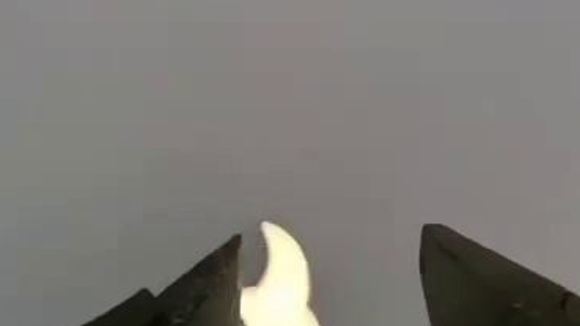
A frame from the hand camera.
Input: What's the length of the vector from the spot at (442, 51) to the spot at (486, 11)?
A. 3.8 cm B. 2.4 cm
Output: B
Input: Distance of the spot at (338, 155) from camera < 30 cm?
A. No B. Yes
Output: B
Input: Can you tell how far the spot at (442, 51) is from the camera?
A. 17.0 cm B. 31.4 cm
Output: A
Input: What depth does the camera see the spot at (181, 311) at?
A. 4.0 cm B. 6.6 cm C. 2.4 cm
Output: B
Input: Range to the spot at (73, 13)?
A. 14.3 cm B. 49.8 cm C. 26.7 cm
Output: A
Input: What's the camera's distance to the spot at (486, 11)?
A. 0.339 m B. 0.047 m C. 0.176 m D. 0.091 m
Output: C
